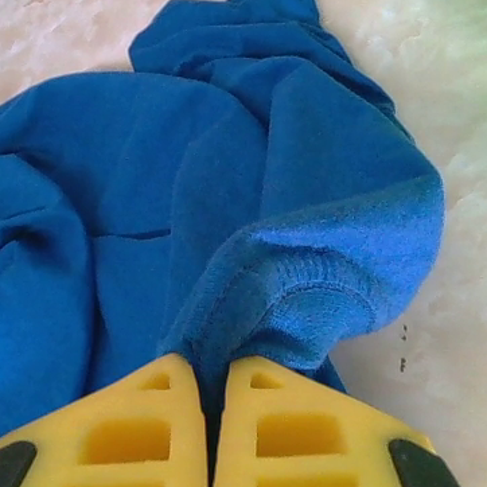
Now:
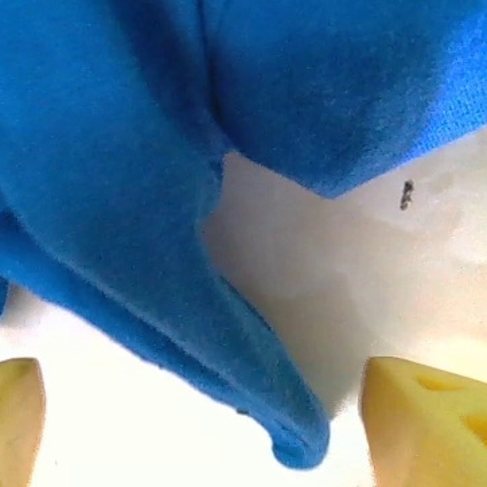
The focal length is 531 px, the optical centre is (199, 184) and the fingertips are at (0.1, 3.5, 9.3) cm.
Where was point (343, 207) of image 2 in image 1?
[372, 372]
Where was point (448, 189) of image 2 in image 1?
[422, 360]
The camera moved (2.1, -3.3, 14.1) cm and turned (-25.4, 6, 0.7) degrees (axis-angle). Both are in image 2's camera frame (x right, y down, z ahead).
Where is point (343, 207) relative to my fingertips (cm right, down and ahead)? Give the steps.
Match in image 1: (372, 372)
Lens distortion: small
Without the rotation = (372, 372) rotated by (25.4, -6, -0.7) degrees = (305, 126)
Disparity in y = 126 − 207 = -81 px
Pixels from centre = 126 − 184 = -58 px
Depth = (focal length × move down − pixels from centre × move ahead) / disparity = (531 × (-3.3) − (-58) × 14.1) / (-81) = (-1752.3 − (-817.8)) / (-81) = -934.5 / (-81) = 11.5 cm
Right of the camera = (x − centre x) × depth / focal length = (343 − 199) × 11.5 / 531 = 3.1 cm
Down from the camera = (y − centre y) × depth / focal length = (207 − 184) × 11.5 / 531 = 0.5 cm
Offset = (right, down, depth) − fingertips = (3.1, 0.5, 11.5) − (0.1, 3.5, 9.3) = (3.0, -3.0, 2.2) cm
Between the fingers? no
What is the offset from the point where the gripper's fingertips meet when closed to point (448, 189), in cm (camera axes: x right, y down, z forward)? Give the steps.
Match in image 1: (422, 360)
Lens distortion: small
Without the rotation = (422, 360) rotated by (25.4, -6, -0.7) degrees = (351, 114)
Disparity in x = 351 − 448 = -97 px
Pixels from centre = 351 − 199 = 152 px
Depth = (focal length × move right − pixels from centre × move ahead) / disparity = (531 × 2.1 − 152 × 14.1) / (-97) = (1115.1 − 2143.2) / (-97) = -1028.1 / (-97) = 10.6 cm
Right of the camera = (x − centre x) × depth / focal length = (448 − 199) × 10.6 / 531 = 5.0 cm
Down from the camera = (y − centre y) × depth / focal length = (189 − 184) × 10.6 / 531 = 0.1 cm
Offset = (right, down, depth) − fingertips = (5.0, 0.1, 10.6) − (0.1, 3.5, 9.3) = (4.9, -3.4, 1.3) cm
Between the fingers? no
